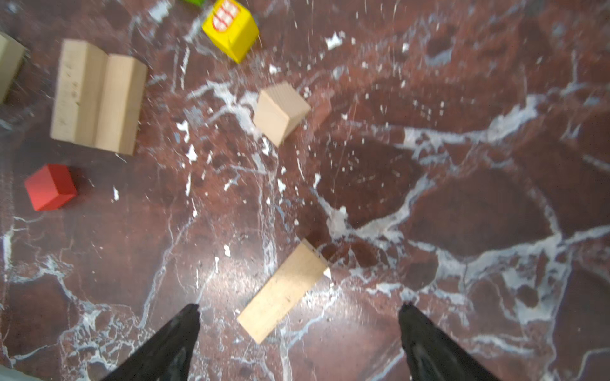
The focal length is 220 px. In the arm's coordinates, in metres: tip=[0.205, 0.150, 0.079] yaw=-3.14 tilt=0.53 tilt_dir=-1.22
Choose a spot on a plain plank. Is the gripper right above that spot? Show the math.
Plain plank: pixel (303, 266)
Where the gripper would land: (311, 270)
Error right in the image ≈ -0.005 m
Error up in the image ≈ 0.003 m
Image right, in the arm's axes = (cos(yaw), sin(yaw)) = (cos(-3.14), sin(-3.14)) = (-1.000, -0.002)
Image up, in the arm's axes = (-sin(yaw), cos(yaw)) = (0.002, -1.000)
Move = error right · image right + error up · image up = -0.005 · (-1.000, -0.002) + 0.003 · (0.002, -1.000) = (0.005, -0.003) m
Target = tip + move = (0.205, 0.150) + (0.005, -0.003) = (0.210, 0.147) m
Length of the move = √(0.005² + (-0.003)²) = 0.006 m
Lined up (within 0.02 m)? 0.006 < 0.02, so yes
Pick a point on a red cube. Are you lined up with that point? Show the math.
Red cube: pixel (49, 185)
Where the gripper would land: (311, 270)
Error right in the image ≈ -0.234 m
Error up in the image ≈ 0.059 m
Image right, in the arm's axes = (cos(yaw), sin(yaw)) = (cos(-3.14), sin(-3.14)) = (-1.000, -0.002)
Image up, in the arm's axes = (-sin(yaw), cos(yaw)) = (0.002, -1.000)
Move = error right · image right + error up · image up = -0.234 · (-1.000, -0.002) + 0.059 · (0.002, -1.000) = (0.234, -0.059) m
Target = tip + move = (0.205, 0.150) + (0.234, -0.059) = (0.439, 0.091) m
Length of the move = √(0.234² + (-0.059)²) = 0.241 m
Lined up (within 0.02 m)? 0.241 ≥ 0.02, so no
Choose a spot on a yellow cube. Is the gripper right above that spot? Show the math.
Yellow cube: pixel (229, 25)
Where the gripper would land: (311, 270)
Error right in the image ≈ -0.059 m
Error up in the image ≈ 0.167 m
Image right, in the arm's axes = (cos(yaw), sin(yaw)) = (cos(-3.14), sin(-3.14)) = (-1.000, -0.002)
Image up, in the arm's axes = (-sin(yaw), cos(yaw)) = (0.002, -1.000)
Move = error right · image right + error up · image up = -0.059 · (-1.000, -0.002) + 0.167 · (0.002, -1.000) = (0.059, -0.167) m
Target = tip + move = (0.205, 0.150) + (0.059, -0.167) = (0.264, -0.017) m
Length of the move = √(0.059² + (-0.167)²) = 0.177 m
Lined up (within 0.02 m)? 0.177 ≥ 0.02, so no
